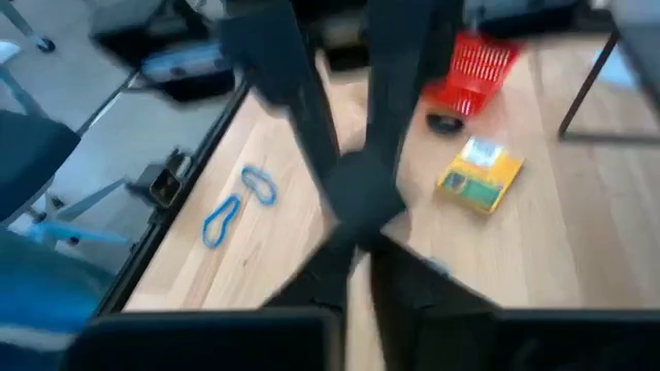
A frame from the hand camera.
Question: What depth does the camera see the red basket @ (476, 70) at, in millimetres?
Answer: 523 millimetres.

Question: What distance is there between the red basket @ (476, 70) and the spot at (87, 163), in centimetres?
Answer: 196.2 centimetres.

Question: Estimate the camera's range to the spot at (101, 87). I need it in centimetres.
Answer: 224.6 centimetres.

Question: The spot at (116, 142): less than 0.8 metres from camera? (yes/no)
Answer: No.

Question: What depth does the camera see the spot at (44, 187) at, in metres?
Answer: 1.103 metres.

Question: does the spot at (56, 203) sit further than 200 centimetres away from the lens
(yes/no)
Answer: No.

